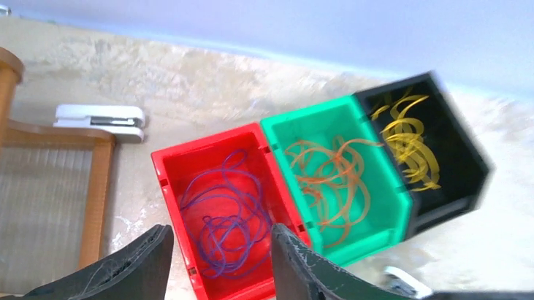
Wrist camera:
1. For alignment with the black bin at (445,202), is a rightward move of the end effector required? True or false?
true
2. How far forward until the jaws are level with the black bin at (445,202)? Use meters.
about 0.167 m
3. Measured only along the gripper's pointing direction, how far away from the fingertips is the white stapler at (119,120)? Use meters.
about 0.230 m
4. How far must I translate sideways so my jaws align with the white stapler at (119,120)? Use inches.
5.4 in to the left
